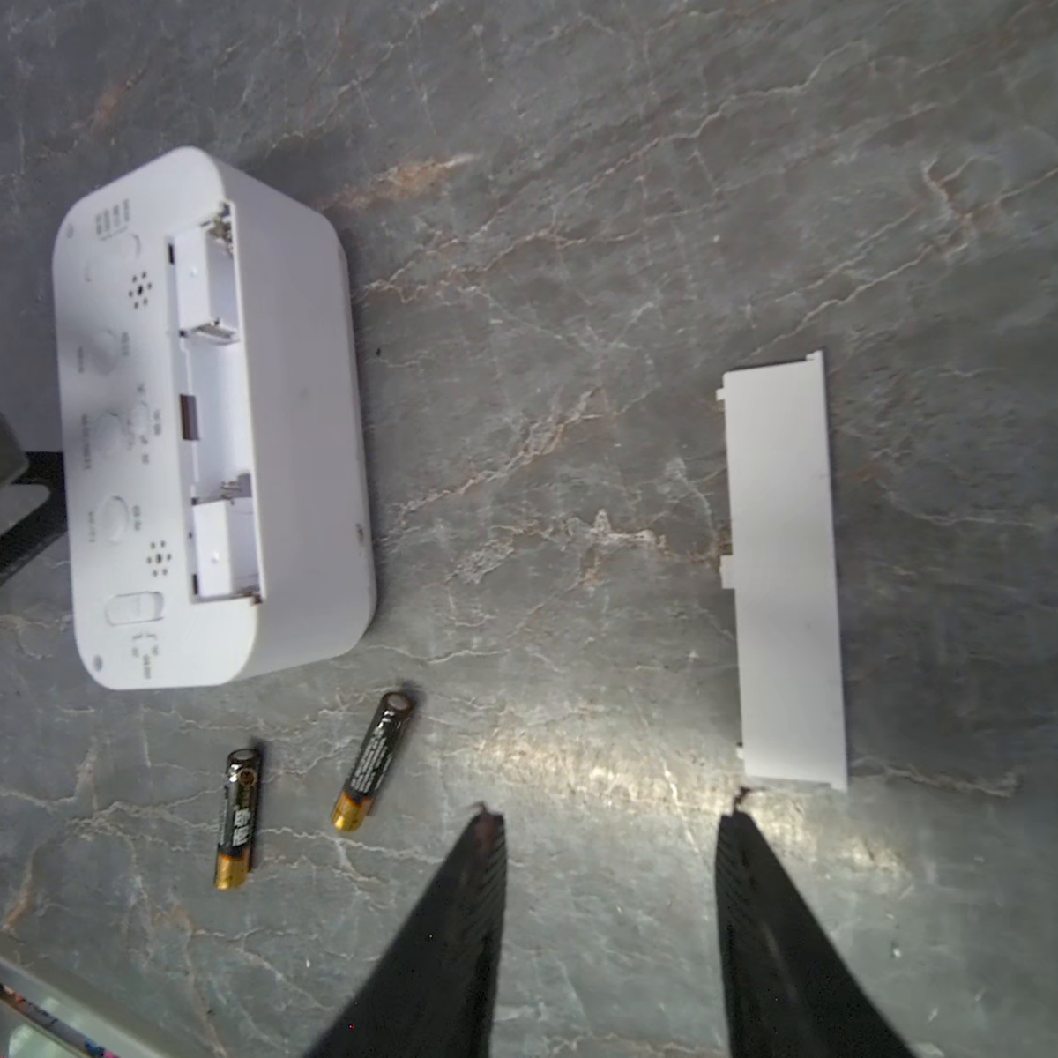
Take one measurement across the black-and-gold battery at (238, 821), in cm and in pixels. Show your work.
True span ≈ 4.6 cm
Endpoints: (231, 888), (246, 749)
Span in the image = √((246 - 231)² + (888 - 749)²) = 140 px
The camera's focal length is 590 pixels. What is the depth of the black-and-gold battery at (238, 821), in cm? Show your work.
Depth = focal length × true span / span in the image = 590 × 4.6 / 140 = 19.4 cm
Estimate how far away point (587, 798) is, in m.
0.168
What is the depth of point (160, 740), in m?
0.231
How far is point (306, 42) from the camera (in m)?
0.208
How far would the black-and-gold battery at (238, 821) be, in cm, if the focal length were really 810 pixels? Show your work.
Depth = focal length × true span / span in the image = 810 × 4.6 / 140 = 26.6 cm
